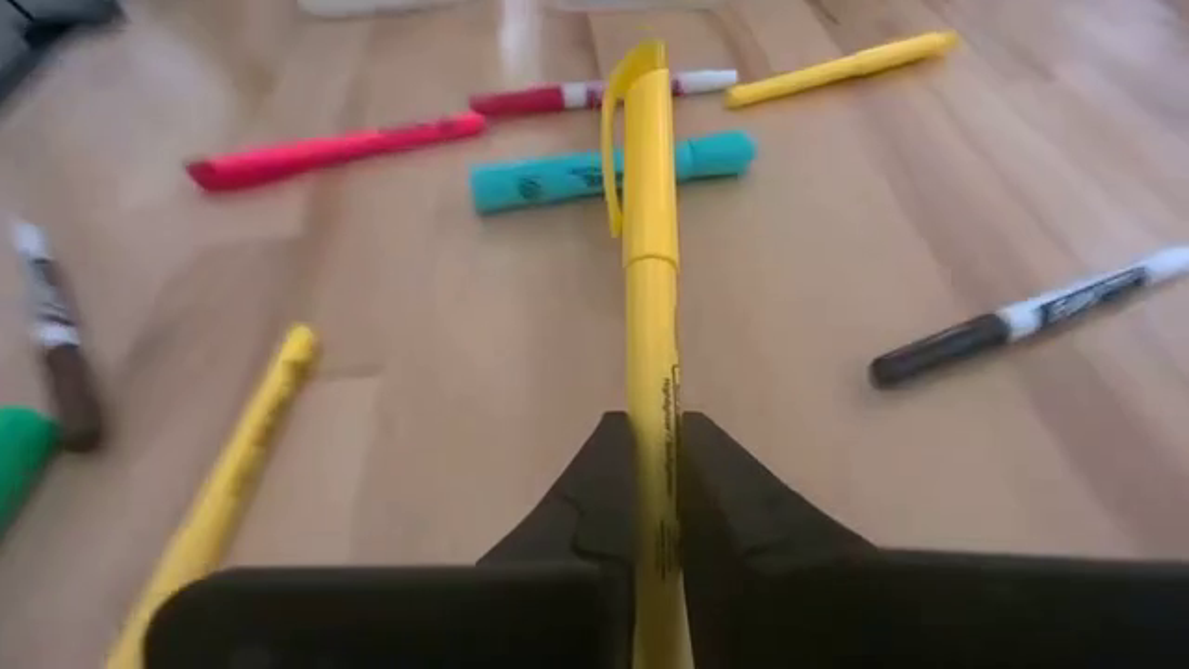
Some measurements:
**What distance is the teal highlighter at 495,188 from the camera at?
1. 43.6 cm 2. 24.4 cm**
2.

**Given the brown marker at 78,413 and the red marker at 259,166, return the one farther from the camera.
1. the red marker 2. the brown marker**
1.

